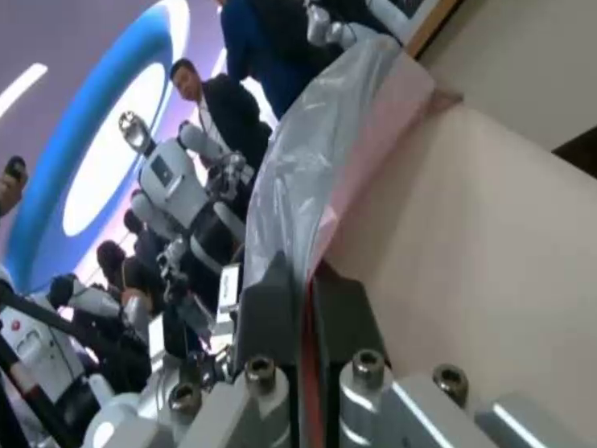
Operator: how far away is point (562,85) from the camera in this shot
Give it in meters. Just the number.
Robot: 0.39
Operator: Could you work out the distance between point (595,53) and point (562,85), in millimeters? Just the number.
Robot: 35
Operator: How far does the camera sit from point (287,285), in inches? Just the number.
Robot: 5
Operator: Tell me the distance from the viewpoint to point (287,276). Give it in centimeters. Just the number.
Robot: 12
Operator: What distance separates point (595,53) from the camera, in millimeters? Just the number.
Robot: 357
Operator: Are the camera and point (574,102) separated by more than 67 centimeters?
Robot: no
